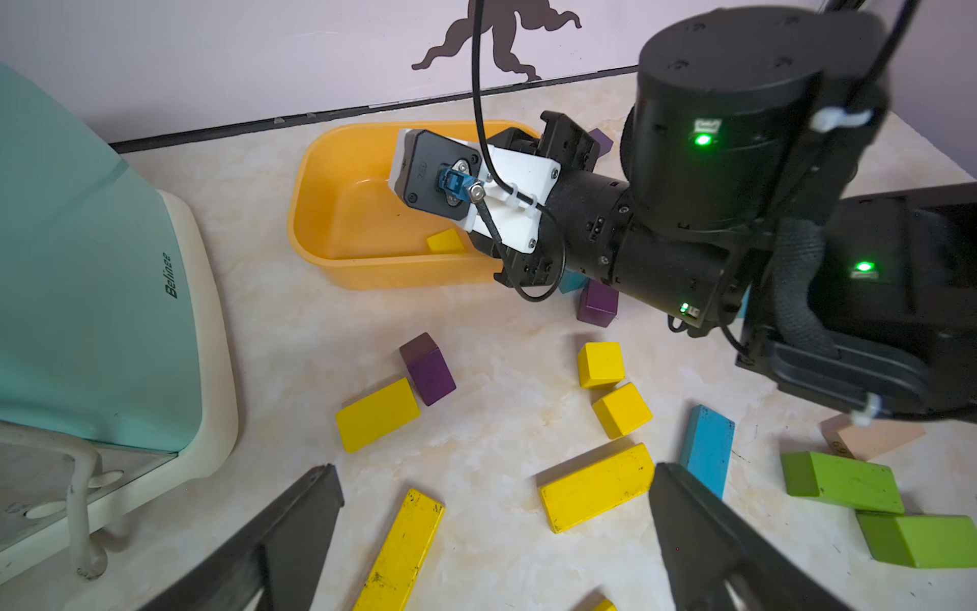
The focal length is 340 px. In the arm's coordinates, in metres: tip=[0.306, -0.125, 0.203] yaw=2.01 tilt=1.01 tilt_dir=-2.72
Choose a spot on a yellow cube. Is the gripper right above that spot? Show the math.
Yellow cube: at (622, 412)
Spot straight below the gripper: (485, 500)
Gap right in the picture ≈ 0.107 m
Gap up in the picture ≈ 0.057 m
Picture right, in the arm's axes = (cos(yaw), sin(yaw)) = (cos(2.01), sin(2.01)) = (-0.425, 0.905)
Picture up, in the arm's axes = (-sin(yaw), cos(yaw)) = (-0.905, -0.425)
Move = gap right × picture right + gap up × picture up = 0.107 × (-0.425, 0.905) + 0.057 × (-0.905, -0.425) = (-0.097, 0.073) m
Goal = tip + move = (0.306, -0.125) + (-0.097, 0.073) = (0.209, -0.052) m
Distance to move = √((-0.097)² + 0.073²) = 0.121 m
Lined up (within 0.02 m)? 0.121 ≥ 0.02, so no
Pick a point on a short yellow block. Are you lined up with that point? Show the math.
Short yellow block: at (442, 243)
Spot straight below the gripper: (485, 500)
Gap right in the picture ≈ -0.043 m
Gap up in the picture ≈ 0.197 m
Picture right, in the arm's axes = (cos(yaw), sin(yaw)) = (cos(2.01), sin(2.01)) = (-0.425, 0.905)
Picture up, in the arm's axes = (-sin(yaw), cos(yaw)) = (-0.905, -0.425)
Move = gap right × picture right + gap up × picture up = -0.043 × (-0.425, 0.905) + 0.197 × (-0.905, -0.425) = (-0.160, -0.123) m
Goal = tip + move = (0.306, -0.125) + (-0.160, -0.123) = (0.146, -0.248) m
Distance to move = √((-0.160)² + (-0.123)²) = 0.202 m
Lined up (within 0.02 m)? 0.202 ≥ 0.02, so no
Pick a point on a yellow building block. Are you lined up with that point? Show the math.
Yellow building block: at (381, 412)
Spot straight below the gripper: (485, 500)
Gap right in the picture ≈ -0.084 m
Gap up in the picture ≈ 0.057 m
Picture right, in the arm's axes = (cos(yaw), sin(yaw)) = (cos(2.01), sin(2.01)) = (-0.425, 0.905)
Picture up, in the arm's axes = (-sin(yaw), cos(yaw)) = (-0.905, -0.425)
Move = gap right × picture right + gap up × picture up = -0.084 × (-0.425, 0.905) + 0.057 × (-0.905, -0.425) = (-0.016, -0.100) m
Goal = tip + move = (0.306, -0.125) + (-0.016, -0.100) = (0.290, -0.225) m
Distance to move = √((-0.016)² + (-0.100)²) = 0.101 m
Lined up (within 0.02 m)? 0.101 ≥ 0.02, so no
